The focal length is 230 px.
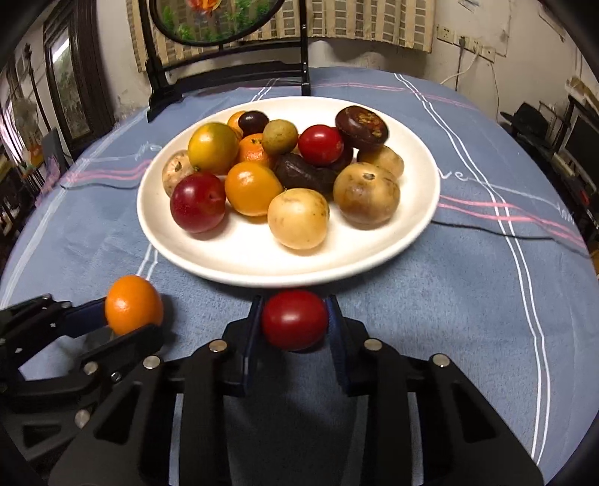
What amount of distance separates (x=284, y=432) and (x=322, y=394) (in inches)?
1.11

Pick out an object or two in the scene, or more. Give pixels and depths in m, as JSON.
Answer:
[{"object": "black stand", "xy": [228, 71], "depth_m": 0.368}, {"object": "red tomato", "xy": [295, 320], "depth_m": 0.098}, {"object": "white plate", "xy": [243, 262], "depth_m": 0.141}]

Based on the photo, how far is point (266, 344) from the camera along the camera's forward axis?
11.5 centimetres

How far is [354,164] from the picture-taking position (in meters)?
0.147

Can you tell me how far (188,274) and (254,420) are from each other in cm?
10.2

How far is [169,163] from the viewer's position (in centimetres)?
16.4

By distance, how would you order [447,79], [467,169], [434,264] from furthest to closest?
[447,79] > [467,169] > [434,264]

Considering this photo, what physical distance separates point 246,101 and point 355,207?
1.130 ft

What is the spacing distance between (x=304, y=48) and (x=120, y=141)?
1.299 feet

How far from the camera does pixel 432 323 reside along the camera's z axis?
112mm

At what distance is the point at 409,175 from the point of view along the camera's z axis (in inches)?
6.75

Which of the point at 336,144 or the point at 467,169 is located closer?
the point at 336,144

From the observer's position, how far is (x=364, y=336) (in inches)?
3.39

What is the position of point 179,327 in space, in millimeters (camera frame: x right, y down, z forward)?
(-72, 51, 122)

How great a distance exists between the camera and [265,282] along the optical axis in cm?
10.2

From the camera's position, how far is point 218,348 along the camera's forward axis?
0.074m

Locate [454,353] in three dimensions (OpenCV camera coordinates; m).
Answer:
(0.092, 0.064, 0.100)

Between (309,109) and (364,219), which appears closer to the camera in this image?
(364,219)
